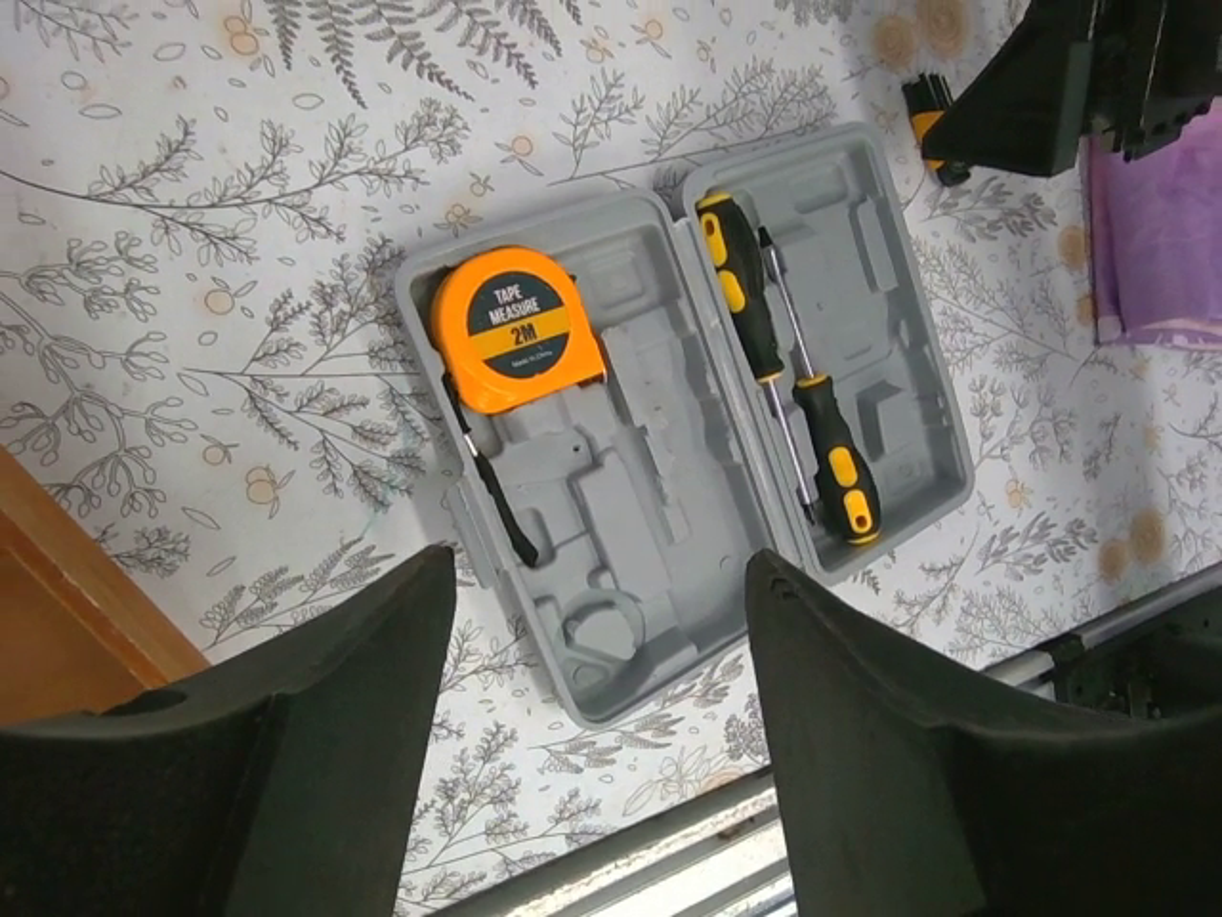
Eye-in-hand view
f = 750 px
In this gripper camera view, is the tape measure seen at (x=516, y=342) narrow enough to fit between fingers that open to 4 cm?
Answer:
no
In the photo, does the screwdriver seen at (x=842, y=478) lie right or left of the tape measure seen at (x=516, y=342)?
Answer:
right
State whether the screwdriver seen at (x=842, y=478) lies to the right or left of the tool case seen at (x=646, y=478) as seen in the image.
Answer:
right
